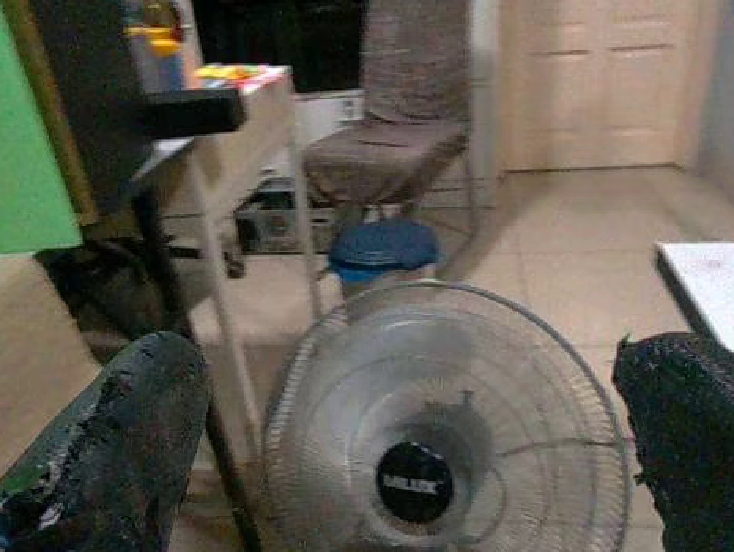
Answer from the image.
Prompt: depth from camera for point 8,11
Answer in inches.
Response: Approximately 18 in.

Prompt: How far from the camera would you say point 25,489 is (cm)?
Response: That's 6 cm.

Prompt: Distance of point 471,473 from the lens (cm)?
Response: It's about 72 cm away.

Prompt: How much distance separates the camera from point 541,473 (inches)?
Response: I'd estimate 28 in.

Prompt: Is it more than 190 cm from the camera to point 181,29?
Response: No.

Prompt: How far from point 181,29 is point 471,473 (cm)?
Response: 77 cm

